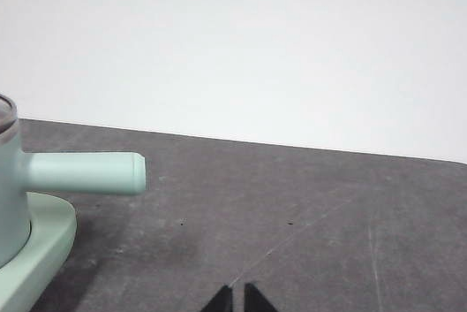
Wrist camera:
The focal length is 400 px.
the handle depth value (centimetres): 27.1
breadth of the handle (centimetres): 2.7
